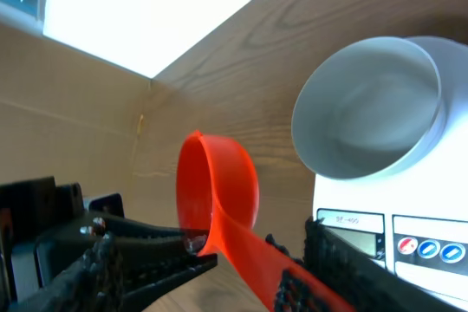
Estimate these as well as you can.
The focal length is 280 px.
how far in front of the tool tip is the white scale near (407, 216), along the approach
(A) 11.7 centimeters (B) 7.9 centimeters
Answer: (A)
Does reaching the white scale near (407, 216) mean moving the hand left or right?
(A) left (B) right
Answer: (B)
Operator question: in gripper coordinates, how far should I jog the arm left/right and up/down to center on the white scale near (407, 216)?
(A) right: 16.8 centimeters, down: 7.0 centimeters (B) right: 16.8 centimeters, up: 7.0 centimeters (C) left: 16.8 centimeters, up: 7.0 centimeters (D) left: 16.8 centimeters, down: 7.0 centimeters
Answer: (A)
